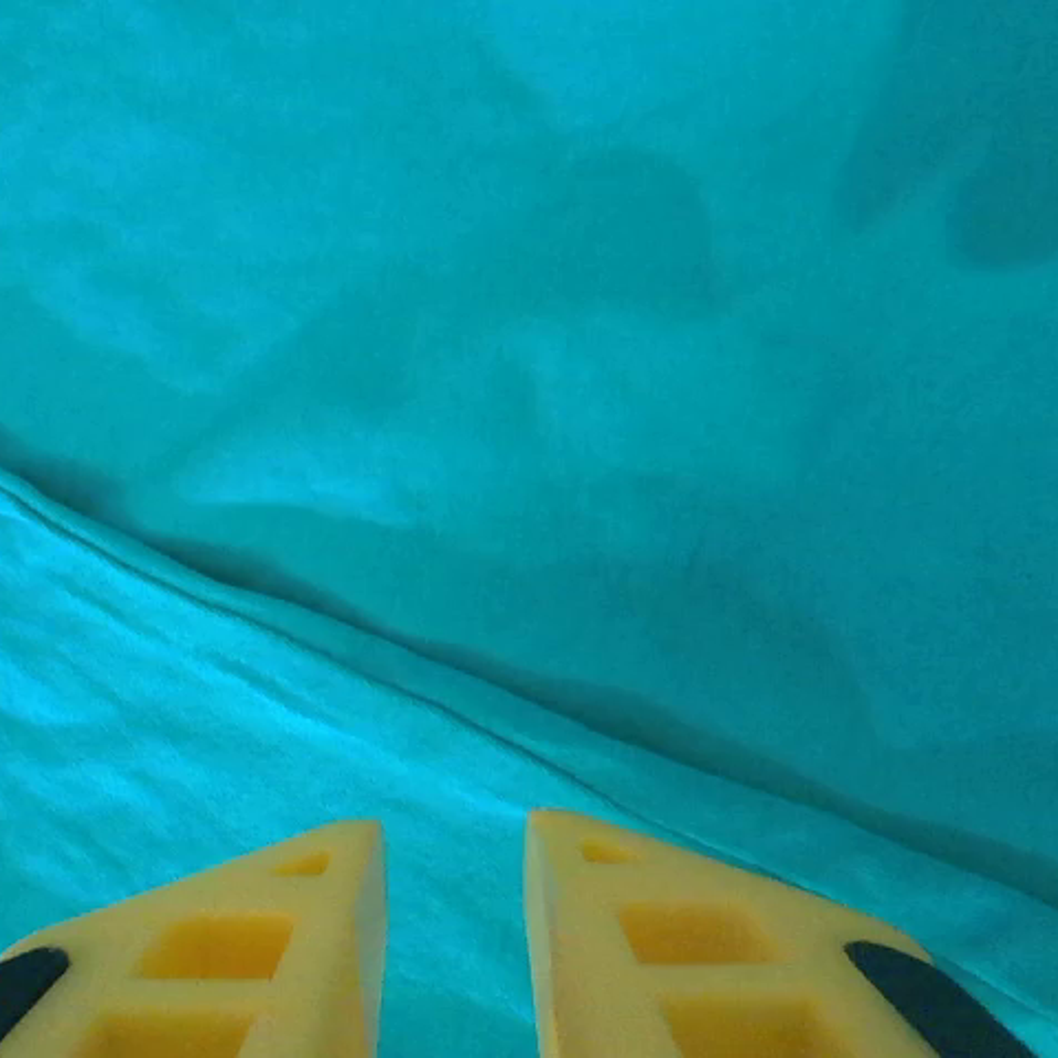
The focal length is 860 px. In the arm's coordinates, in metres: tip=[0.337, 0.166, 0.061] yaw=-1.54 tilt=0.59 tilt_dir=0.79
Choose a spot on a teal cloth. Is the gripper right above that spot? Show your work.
Teal cloth: pixel (439, 419)
Going straight down, the gripper lands at: (565, 758)
Gap right in the picture ~ -0.019 m
Gap up in the picture ~ 0.052 m
Picture right, in the arm's axes = (cos(yaw), sin(yaw)) = (cos(-1.54), sin(-1.54)) = (0.031, -1.000)
Picture up, in the arm's axes = (-sin(yaw), cos(yaw)) = (1.000, 0.031)
Move = gap right * picture right + gap up * picture up = -0.019 * (0.031, -1.000) + 0.052 * (1.000, 0.031) = (0.051, 0.021) m
New position = tip + move = (0.337, 0.166) + (0.051, 0.021) = (0.388, 0.187) m
Distance to move = sqrt(0.051**2 + 0.021**2) = 0.055 m
Lined up (within 0.02 m)? 0.055 >= 0.02, so no
